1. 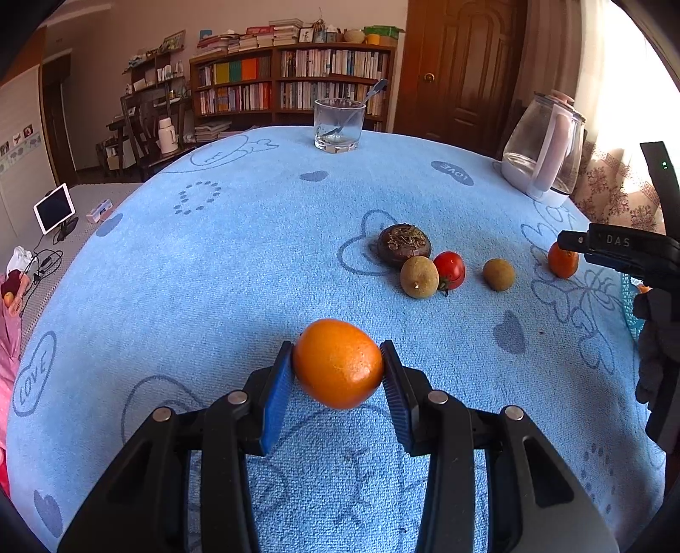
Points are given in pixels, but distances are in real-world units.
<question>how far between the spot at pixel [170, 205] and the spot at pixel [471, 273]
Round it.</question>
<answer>They're about 29 cm apart.</answer>
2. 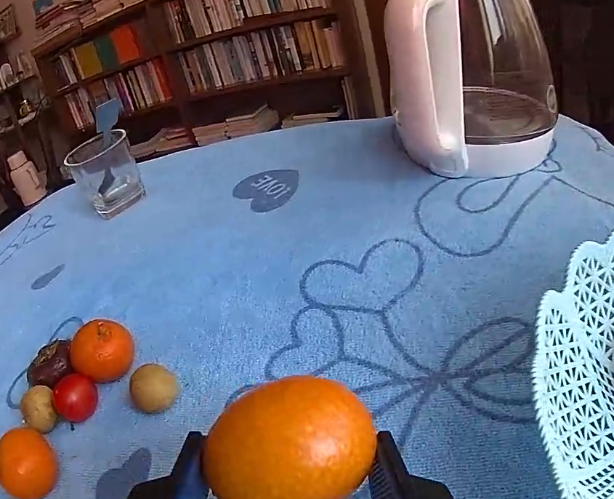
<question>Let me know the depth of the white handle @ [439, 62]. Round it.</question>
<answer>Somewhere near 30 cm.</answer>
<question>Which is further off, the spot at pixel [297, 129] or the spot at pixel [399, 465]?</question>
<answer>Probably the spot at pixel [297, 129].</answer>
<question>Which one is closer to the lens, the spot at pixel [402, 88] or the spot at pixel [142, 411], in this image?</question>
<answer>It's the spot at pixel [142, 411].</answer>
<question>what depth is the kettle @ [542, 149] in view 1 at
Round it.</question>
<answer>It's about 27 cm away.</answer>
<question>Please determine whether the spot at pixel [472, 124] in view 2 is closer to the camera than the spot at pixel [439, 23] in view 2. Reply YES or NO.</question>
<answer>NO</answer>
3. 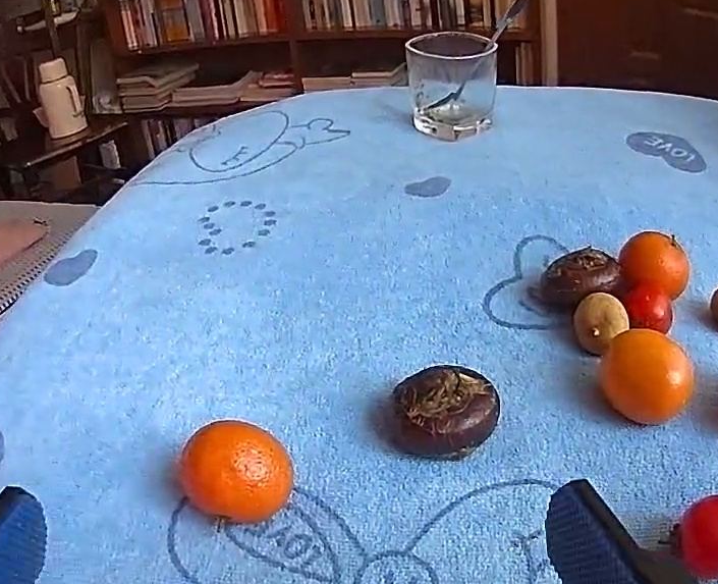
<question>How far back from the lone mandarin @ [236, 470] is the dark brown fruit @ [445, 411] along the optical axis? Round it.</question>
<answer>3 cm, approximately.</answer>
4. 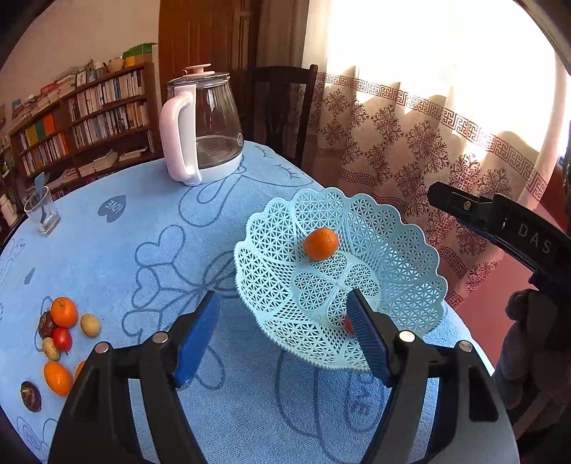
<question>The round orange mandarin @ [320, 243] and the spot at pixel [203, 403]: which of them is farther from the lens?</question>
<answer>My answer is the round orange mandarin @ [320, 243].</answer>
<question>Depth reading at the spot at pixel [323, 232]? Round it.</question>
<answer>The camera is 24 cm from the spot at pixel [323, 232].</answer>
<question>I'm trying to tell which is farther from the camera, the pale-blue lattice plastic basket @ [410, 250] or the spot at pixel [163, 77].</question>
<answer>Farther: the spot at pixel [163, 77]</answer>
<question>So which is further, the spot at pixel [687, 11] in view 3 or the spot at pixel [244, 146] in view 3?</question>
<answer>Farther: the spot at pixel [687, 11] in view 3</answer>
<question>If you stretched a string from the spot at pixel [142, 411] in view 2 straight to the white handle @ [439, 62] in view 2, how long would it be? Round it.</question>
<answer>30 cm or so.</answer>
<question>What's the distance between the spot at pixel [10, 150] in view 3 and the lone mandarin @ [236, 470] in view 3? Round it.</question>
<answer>About 208 cm, straight-line.</answer>
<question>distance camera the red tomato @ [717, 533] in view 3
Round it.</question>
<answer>17 cm, roughly.</answer>
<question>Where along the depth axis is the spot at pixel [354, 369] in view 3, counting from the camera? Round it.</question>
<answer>28 cm, roughly.</answer>
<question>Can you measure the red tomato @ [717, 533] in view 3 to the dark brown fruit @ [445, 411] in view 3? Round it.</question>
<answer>Straight line: 11 cm.</answer>
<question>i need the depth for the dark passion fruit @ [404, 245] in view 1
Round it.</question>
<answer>Around 18 cm.</answer>
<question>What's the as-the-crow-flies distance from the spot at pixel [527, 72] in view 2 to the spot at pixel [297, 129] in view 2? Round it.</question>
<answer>About 27 cm, straight-line.</answer>
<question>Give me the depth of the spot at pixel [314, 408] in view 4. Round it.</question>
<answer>It's roughly 14 cm from the lens.</answer>
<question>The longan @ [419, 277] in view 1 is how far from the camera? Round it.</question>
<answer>Estimated at 16 cm.</answer>
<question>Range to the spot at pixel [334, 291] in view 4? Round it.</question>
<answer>I'd say 23 cm.</answer>
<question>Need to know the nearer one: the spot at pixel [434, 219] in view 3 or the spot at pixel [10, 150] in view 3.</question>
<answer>The spot at pixel [434, 219] in view 3.</answer>
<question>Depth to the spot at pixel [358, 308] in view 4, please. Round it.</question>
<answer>Around 10 cm.</answer>
